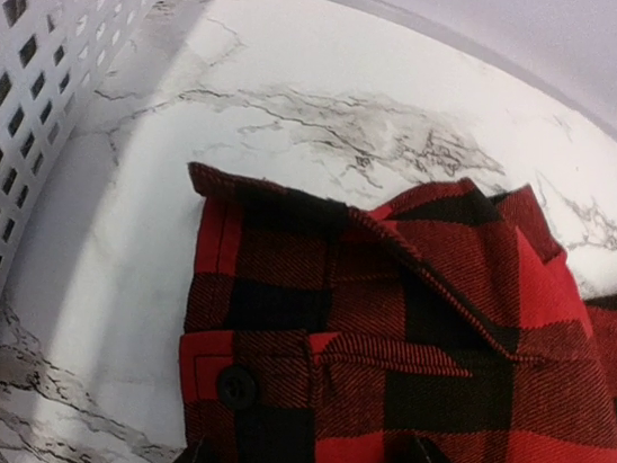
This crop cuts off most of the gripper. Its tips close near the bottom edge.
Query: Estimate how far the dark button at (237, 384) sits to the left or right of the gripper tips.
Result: 2.0 centimetres left
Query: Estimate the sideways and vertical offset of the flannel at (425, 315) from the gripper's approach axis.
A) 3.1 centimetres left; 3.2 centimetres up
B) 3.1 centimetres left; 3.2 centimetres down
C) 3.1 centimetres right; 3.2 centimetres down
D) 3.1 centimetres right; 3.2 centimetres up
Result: D
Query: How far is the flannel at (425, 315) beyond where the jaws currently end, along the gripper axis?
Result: 2.2 centimetres
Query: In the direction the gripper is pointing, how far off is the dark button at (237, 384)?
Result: 1.2 centimetres
